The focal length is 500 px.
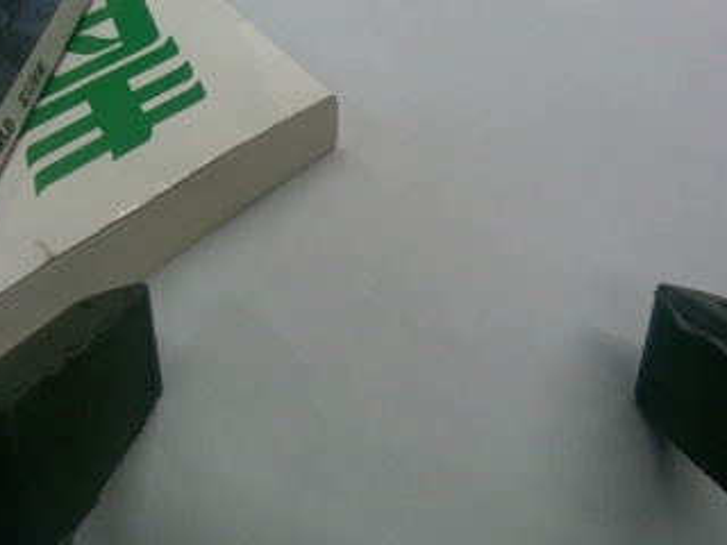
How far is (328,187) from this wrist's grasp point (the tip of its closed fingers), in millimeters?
31

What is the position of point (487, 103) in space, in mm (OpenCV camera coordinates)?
(32, -44, 130)

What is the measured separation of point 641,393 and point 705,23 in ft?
0.391

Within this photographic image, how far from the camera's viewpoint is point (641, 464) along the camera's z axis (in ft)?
0.297

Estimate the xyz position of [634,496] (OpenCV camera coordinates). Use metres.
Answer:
(0.048, 0.040, 0.088)

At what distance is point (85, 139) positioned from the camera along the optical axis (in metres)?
0.099

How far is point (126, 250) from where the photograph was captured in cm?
9.5

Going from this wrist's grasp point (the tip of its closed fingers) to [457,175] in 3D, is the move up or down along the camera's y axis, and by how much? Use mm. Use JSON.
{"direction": "up", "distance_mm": 30}

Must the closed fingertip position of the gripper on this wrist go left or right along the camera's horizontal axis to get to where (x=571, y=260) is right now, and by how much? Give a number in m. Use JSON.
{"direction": "right", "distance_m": 0.039}

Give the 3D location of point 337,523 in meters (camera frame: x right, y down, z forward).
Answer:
(-0.005, 0.043, 0.085)

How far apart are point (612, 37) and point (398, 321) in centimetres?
10.9

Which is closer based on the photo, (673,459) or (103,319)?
(103,319)

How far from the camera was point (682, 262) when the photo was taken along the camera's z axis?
110 millimetres

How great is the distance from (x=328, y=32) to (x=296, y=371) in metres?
0.099

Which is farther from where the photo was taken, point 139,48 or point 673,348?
point 139,48

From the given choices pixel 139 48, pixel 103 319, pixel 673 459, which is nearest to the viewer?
pixel 103 319

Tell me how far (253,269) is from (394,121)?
53 mm

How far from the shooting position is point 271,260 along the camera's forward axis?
0.354 ft

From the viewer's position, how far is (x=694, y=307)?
7.5 cm

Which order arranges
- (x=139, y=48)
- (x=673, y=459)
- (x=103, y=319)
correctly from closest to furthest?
(x=103, y=319), (x=673, y=459), (x=139, y=48)

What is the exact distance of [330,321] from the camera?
4.01 inches

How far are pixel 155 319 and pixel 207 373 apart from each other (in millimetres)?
16

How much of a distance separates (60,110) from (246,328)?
61 mm

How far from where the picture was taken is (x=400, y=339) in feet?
0.329

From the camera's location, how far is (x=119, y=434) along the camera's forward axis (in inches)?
2.71

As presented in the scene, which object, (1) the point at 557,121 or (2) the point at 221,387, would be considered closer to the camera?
(2) the point at 221,387

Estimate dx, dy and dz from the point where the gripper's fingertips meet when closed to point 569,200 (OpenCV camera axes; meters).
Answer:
(0.042, -0.023, 0.004)
